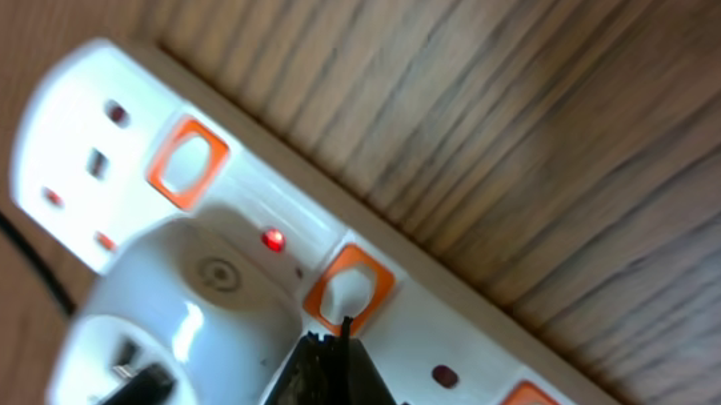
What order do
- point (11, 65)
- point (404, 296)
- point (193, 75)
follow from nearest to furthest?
1. point (404, 296)
2. point (193, 75)
3. point (11, 65)

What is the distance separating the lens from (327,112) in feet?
0.400

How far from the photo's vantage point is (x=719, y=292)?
0.108 meters

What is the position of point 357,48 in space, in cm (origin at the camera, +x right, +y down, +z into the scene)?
(-0.1, -4.1, 11.4)

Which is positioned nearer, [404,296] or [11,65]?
[404,296]

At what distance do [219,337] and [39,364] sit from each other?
182mm

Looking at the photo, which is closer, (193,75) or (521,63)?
(521,63)

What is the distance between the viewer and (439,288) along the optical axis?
11.1 centimetres

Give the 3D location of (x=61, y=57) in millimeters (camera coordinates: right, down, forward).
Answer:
(-103, -50, 143)

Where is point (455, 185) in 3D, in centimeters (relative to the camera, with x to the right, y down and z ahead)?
(2.5, -0.4, 11.8)

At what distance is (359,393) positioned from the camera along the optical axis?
2.60 inches

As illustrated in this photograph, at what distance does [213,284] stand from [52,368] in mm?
172

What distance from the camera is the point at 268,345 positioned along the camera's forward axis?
8.8 cm

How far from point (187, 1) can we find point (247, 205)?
0.214 feet

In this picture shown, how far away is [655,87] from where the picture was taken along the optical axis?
0.323ft

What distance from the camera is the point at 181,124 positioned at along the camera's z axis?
0.112 meters

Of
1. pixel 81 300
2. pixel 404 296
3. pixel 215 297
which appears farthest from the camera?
pixel 81 300

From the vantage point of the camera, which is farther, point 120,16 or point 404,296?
point 120,16

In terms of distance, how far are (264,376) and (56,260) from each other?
13.9 cm

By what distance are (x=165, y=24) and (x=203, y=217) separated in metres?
0.063

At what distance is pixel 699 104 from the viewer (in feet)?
0.319

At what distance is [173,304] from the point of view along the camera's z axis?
8.3 centimetres

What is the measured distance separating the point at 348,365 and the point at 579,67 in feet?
0.274
